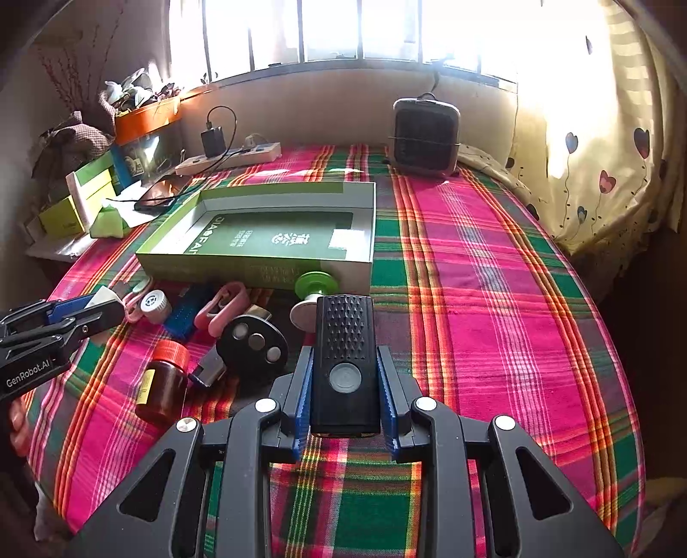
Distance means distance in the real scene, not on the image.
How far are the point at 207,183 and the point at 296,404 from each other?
1.620ft

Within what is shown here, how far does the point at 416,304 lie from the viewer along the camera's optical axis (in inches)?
8.04

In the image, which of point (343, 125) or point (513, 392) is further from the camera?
point (343, 125)

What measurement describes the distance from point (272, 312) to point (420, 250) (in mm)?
153

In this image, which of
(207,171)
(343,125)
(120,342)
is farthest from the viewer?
(343,125)

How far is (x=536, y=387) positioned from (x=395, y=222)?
225mm

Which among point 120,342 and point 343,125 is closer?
point 120,342

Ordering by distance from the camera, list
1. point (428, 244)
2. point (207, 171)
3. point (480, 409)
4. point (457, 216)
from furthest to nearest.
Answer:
point (207, 171) → point (457, 216) → point (428, 244) → point (480, 409)

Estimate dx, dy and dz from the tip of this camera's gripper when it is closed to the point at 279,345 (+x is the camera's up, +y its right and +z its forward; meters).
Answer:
(-0.001, -0.042, 0.036)

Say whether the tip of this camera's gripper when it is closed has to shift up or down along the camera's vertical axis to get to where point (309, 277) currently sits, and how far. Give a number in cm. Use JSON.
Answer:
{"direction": "up", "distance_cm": 4.4}

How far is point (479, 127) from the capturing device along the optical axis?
47.7 cm

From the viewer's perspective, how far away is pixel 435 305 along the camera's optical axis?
20.3 cm

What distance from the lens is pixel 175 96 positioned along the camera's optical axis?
0.480 m

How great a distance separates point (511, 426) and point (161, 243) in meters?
0.338

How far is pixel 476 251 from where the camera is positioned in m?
0.253

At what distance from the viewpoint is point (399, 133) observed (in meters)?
0.371

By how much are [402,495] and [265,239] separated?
0.259 meters

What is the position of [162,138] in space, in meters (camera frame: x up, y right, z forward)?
(0.415, -0.500, 0.519)

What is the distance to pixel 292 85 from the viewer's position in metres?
0.494

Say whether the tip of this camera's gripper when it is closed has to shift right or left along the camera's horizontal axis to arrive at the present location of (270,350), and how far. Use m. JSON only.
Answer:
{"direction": "left", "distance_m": 0.047}

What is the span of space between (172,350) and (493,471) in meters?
0.184

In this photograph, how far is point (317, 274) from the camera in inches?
7.31

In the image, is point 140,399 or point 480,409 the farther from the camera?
point 480,409

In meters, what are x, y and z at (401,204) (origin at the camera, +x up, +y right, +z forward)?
(0.108, 0.076, 0.325)

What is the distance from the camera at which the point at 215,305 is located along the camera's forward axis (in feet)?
0.631

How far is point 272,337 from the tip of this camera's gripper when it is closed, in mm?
59

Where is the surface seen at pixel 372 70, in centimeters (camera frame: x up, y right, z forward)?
(49.2, 6.9, 44.7)
